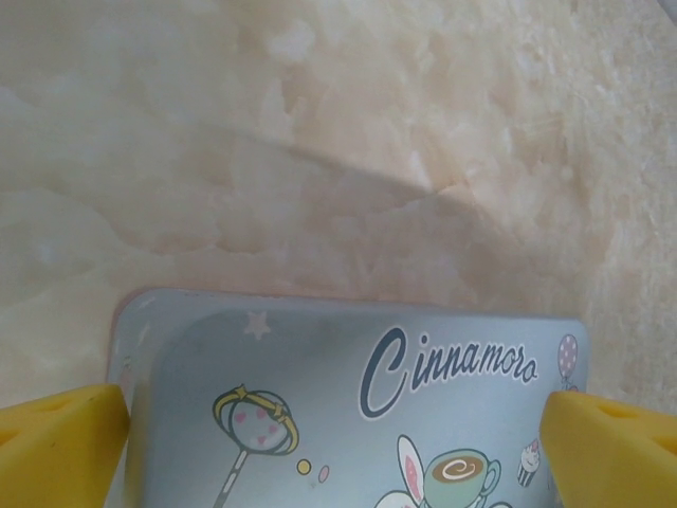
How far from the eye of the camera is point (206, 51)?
6.16 inches

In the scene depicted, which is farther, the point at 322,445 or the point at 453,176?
the point at 453,176

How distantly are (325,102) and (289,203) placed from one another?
0.05 m

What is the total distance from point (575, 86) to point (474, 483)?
1.021 feet

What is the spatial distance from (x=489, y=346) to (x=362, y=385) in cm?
5.3

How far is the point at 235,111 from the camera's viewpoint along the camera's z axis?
0.16 metres

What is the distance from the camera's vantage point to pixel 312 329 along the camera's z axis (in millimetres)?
96

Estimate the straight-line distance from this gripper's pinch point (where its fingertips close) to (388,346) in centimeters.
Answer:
2.4

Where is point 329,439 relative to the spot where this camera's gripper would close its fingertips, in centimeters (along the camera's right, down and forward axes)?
(-0.1, 0.9, 0.6)

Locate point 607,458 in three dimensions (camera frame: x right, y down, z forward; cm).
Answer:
(4.9, 3.6, 7.3)

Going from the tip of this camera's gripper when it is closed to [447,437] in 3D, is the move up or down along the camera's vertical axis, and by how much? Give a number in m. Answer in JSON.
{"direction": "down", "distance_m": 0.020}

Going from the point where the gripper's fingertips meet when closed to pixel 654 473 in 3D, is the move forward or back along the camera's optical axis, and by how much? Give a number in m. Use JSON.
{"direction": "back", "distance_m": 0.030}

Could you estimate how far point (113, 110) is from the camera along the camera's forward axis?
13.9 centimetres

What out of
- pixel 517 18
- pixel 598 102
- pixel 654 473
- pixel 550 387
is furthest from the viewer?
pixel 598 102

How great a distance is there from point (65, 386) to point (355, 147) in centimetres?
15.0

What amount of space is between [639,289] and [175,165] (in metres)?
0.44

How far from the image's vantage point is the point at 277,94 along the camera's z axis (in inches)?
6.84

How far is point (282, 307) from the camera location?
0.303ft

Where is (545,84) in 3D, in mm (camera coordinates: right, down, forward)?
(152, -123, 293)

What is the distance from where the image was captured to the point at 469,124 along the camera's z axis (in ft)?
0.80

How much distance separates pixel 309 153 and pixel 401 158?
56 mm

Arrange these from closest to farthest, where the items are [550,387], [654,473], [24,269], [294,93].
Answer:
[654,473] → [24,269] → [550,387] → [294,93]

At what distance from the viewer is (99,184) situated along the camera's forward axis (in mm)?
137

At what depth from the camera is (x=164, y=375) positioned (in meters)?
0.08

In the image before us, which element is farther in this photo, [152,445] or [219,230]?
[219,230]

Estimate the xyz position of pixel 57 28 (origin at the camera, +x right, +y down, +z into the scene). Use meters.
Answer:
(-0.086, -0.072, 0.129)

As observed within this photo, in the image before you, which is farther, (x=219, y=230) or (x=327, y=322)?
(x=219, y=230)
